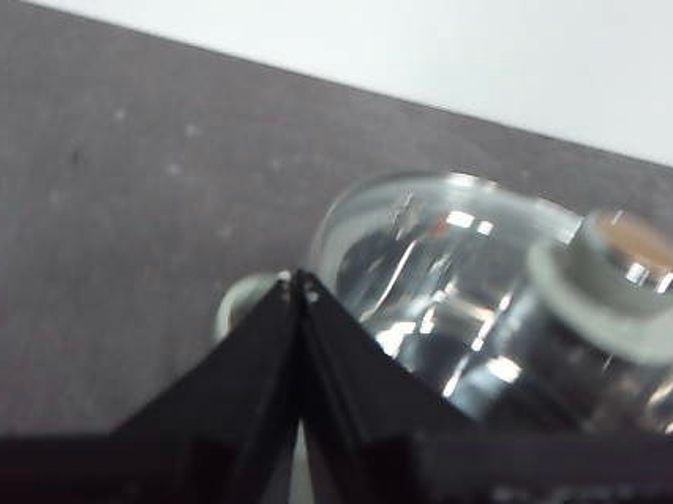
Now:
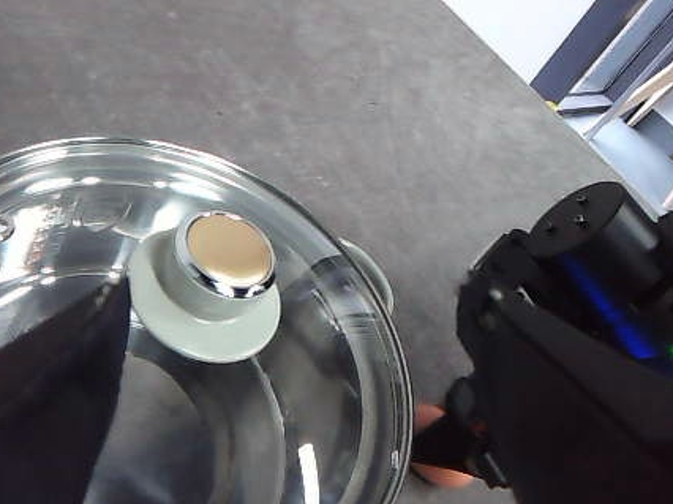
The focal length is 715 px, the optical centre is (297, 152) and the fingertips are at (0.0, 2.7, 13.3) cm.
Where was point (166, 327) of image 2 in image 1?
[569, 309]
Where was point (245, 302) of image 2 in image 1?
[656, 296]
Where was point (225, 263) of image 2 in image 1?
[636, 254]
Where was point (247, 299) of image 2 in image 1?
[655, 295]
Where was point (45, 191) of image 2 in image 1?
[448, 224]
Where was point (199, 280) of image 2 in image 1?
[608, 264]
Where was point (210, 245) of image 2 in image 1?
[619, 232]
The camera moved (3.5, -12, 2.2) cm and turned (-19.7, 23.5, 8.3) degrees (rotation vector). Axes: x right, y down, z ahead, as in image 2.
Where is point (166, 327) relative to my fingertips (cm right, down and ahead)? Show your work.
In image 1: (569, 309)
Lens distortion: small
With the camera's turn undone = (569, 309) rotated by (19.7, -23.5, -8.3) degrees = (262, 38)
Disparity in y = 38 - 327 = -289 px
Pixels from centre = 38 - 152 = -114 px
Depth = (focal length * move down - pixels from centre * move ahead) / disparity = (715 * (-12) - (-114) * 2.2) / (-289) = (-8580 - (-250.8)) / (-289) = -8329.2 / (-289) = 28.8 cm
Right of the camera = (x - centre x) * depth / focal length = (166 - 297) * 28.8 / 715 = -5.3 cm
Down from the camera = (y - centre y) * depth / focal length = (327 - 152) * 28.8 / 715 = 7.0 cm
From the fingertips = (right, down, depth) - fingertips = (-5.3, 7.0, 28.8) - (0.0, 2.7, 13.3) = (-5.3, 4.3, 15.5) cm
If I closed now, would that point be between the fingertips? no
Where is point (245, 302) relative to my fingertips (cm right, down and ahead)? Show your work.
In image 1: (656, 296)
Lens distortion: small
With the camera's turn undone = (656, 296) rotated by (19.7, -23.5, -8.3) degrees = (333, 15)
Disparity in y = 15 - 302 = -287 px
Pixels from centre = 15 - 152 = -137 px
Depth = (focal length * move down - pixels from centre * move ahead) / disparity = (715 * (-12) - (-137) * 2.2) / (-287) = (-8580 - (-301.4)) / (-287) = -8278.6 / (-287) = 28.8 cm
Right of the camera = (x - centre x) * depth / focal length = (245 - 297) * 28.8 / 715 = -2.1 cm
Down from the camera = (y - centre y) * depth / focal length = (302 - 152) * 28.8 / 715 = 6.0 cm
From the fingertips = (right, down, depth) - fingertips = (-2.1, 6.0, 28.8) - (0.0, 2.7, 13.3) = (-2.1, 3.3, 15.5) cm
If I closed now, would that point be between the fingertips? no
